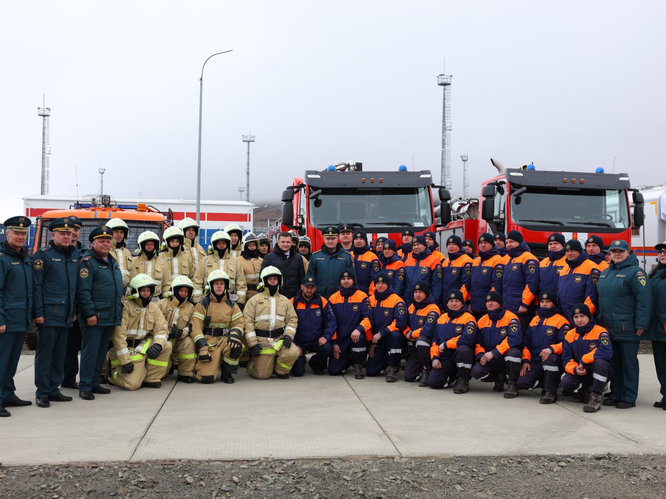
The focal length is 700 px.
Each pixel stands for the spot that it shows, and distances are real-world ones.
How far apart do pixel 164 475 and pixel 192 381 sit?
377 centimetres

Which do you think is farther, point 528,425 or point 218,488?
point 528,425

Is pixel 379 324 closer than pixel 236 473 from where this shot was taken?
No

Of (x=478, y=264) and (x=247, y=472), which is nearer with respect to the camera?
(x=247, y=472)

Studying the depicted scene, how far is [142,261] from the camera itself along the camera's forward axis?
8977 millimetres

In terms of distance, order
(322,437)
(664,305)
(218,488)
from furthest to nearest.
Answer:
1. (664,305)
2. (322,437)
3. (218,488)

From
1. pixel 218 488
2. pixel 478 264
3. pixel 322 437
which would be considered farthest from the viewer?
pixel 478 264

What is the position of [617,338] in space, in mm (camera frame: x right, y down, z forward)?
(3010, 943, 7346)

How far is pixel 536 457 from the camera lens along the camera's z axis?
545 centimetres

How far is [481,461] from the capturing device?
536 cm

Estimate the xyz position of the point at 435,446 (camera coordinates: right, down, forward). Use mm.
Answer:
(850, 1631, 5762)

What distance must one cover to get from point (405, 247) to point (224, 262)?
262cm

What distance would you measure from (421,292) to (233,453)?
392cm

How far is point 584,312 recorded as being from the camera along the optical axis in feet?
24.0

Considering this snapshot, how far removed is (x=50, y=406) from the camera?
7.18 meters

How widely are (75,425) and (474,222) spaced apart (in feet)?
27.4

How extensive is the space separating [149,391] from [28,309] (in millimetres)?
1849

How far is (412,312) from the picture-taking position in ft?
29.4

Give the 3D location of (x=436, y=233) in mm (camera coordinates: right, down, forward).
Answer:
(1898, -302, 12795)

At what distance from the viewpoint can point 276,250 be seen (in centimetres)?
965

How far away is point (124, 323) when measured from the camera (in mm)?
8055

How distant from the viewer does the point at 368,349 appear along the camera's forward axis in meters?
9.31

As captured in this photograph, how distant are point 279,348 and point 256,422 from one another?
229 cm
